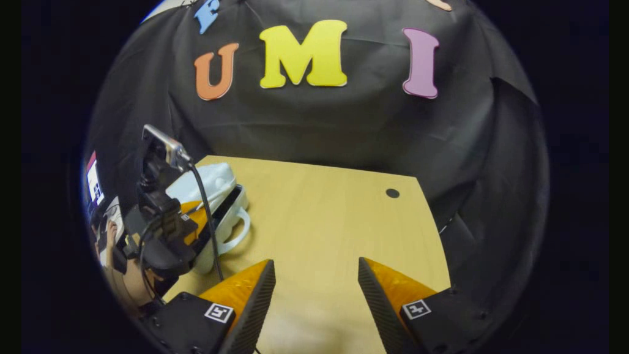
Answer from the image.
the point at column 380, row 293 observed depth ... 3.5 inches
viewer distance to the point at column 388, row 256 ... 17.4 inches
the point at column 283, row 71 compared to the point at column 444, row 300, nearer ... the point at column 444, row 300
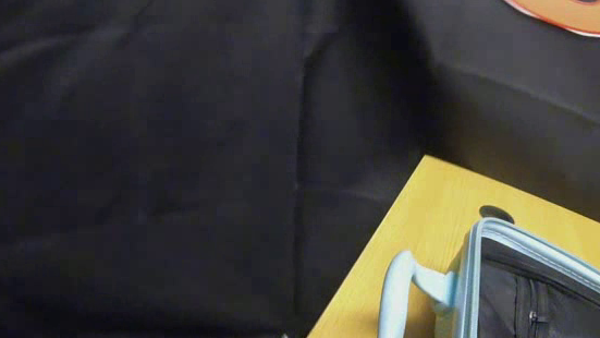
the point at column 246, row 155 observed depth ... 24.5 inches
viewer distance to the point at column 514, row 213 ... 17.0 inches
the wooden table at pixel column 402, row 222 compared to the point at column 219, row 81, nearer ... the wooden table at pixel column 402, row 222
